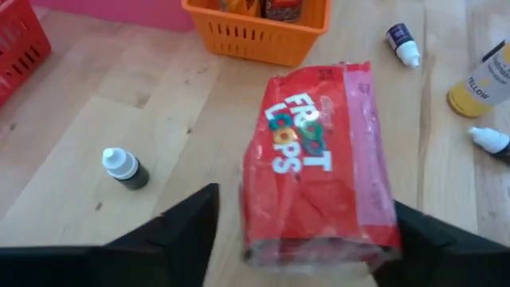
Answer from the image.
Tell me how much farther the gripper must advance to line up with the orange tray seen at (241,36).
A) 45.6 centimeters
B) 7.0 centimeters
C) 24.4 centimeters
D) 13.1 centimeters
D
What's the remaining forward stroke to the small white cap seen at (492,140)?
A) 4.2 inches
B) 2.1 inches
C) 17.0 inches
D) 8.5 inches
A
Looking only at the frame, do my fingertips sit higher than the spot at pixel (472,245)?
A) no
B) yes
B
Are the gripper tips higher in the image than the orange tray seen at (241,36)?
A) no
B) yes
A
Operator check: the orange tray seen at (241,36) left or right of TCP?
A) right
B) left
B
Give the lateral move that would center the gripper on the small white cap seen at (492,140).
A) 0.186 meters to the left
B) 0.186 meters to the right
B
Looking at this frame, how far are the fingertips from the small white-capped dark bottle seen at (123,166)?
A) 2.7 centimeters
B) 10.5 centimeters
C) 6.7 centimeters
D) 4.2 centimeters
B
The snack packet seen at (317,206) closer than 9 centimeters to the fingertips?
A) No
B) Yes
B
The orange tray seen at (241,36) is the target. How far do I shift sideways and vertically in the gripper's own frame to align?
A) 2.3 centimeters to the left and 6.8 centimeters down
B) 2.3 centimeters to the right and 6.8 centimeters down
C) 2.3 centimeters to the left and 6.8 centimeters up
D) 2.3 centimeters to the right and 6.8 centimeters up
C
